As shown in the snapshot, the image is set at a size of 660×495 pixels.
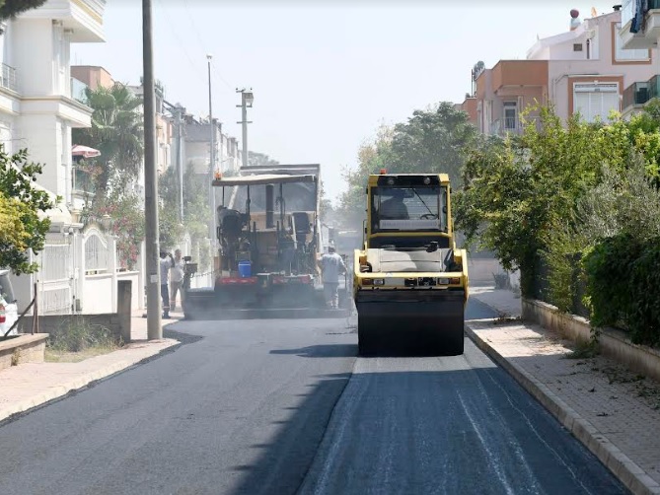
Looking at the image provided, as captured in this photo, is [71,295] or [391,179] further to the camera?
[71,295]

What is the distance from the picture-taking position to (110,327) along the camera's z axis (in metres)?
24.4

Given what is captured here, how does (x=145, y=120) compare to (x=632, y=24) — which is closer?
(x=145, y=120)

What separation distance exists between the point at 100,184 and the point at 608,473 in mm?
48514

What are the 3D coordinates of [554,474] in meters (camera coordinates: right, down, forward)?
(1.74, 1.76, 9.31)

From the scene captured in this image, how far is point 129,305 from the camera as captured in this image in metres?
24.4

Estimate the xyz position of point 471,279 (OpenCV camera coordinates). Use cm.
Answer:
(701, 159, 5964)

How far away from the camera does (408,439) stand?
11.1 m

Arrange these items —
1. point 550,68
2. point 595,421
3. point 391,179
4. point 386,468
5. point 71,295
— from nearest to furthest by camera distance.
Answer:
point 386,468 < point 595,421 < point 391,179 < point 71,295 < point 550,68

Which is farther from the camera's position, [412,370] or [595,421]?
[412,370]

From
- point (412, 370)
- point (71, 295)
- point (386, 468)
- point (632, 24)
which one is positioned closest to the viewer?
point (386, 468)

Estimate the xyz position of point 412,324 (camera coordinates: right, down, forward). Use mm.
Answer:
(1373, 1283, 19878)

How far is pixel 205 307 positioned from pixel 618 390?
64.7 feet

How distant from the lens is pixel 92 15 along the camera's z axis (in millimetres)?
40980

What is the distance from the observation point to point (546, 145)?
27168 millimetres

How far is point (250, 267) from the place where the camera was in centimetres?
3203

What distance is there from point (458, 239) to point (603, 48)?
13844 millimetres

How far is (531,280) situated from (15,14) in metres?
14.9

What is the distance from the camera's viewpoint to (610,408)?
40.7ft

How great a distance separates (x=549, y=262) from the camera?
2378 centimetres

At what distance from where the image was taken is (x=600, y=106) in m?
61.6

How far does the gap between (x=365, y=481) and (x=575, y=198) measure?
700 inches

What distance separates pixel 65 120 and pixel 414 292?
24.0 metres
